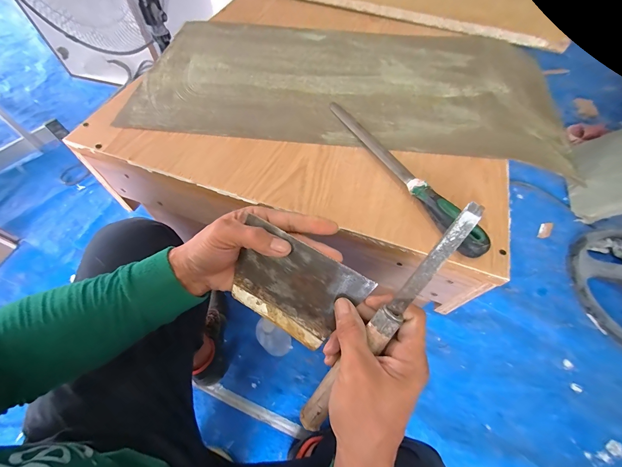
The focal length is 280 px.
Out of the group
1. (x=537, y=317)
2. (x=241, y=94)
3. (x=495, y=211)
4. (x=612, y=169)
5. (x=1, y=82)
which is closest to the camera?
(x=495, y=211)

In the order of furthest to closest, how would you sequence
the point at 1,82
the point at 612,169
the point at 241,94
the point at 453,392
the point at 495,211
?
1. the point at 1,82
2. the point at 612,169
3. the point at 453,392
4. the point at 241,94
5. the point at 495,211

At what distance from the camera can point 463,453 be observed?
0.70m

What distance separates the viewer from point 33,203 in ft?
3.61

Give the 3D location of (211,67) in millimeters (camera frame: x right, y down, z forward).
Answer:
(-174, -290, 485)

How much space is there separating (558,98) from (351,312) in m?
1.98

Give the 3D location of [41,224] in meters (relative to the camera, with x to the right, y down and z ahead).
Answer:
(-1.018, -0.036, 1.049)

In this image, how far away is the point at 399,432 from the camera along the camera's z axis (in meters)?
0.23

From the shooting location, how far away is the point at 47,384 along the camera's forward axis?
0.31 meters

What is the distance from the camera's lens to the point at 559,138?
453 millimetres

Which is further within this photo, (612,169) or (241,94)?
(612,169)

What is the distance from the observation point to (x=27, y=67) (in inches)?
60.84

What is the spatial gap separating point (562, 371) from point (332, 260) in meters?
1.01

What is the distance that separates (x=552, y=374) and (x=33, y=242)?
1794 mm

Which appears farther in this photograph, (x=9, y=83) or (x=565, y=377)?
(x=9, y=83)

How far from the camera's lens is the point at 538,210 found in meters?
1.13

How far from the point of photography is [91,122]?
410mm

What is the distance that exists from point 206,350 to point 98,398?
313 mm

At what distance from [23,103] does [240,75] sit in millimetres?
1629

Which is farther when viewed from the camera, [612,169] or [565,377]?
[612,169]

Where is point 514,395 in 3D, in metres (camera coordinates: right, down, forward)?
(0.587, 0.467, 0.798)

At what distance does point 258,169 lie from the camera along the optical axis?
371 mm

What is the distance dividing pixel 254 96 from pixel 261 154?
5.30 inches
